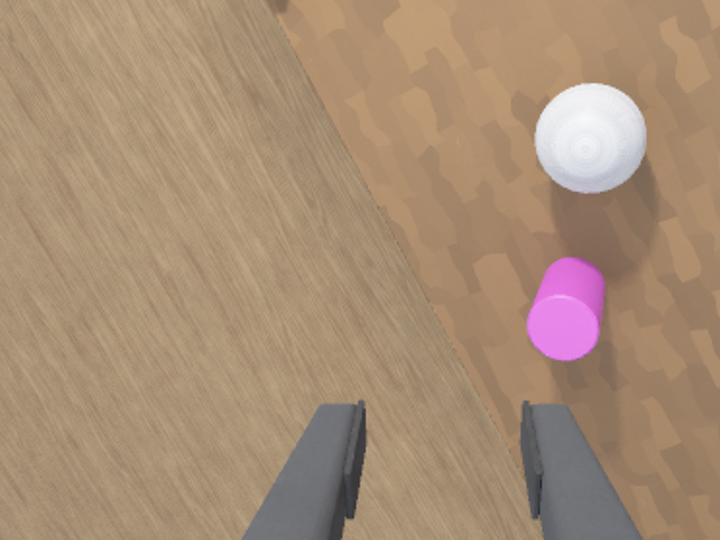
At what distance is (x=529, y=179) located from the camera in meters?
0.42

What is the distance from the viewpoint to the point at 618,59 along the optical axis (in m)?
0.37

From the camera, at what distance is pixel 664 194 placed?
39.0cm

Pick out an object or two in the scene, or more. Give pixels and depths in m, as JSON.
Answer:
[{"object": "cylinder", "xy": [568, 310], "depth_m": 0.371}, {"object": "ball", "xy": [591, 138], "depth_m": 0.337}]

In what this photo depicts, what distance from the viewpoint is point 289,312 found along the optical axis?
169.5cm

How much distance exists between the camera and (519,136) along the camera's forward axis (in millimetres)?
416

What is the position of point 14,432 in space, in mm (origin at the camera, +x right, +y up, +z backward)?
(-1082, -506, -2300)

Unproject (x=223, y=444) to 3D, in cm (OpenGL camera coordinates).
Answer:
(-36.9, -48.4, -194.9)

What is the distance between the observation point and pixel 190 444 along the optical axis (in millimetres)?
2001

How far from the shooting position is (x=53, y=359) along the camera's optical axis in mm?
2106

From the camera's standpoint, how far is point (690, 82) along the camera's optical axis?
0.36m
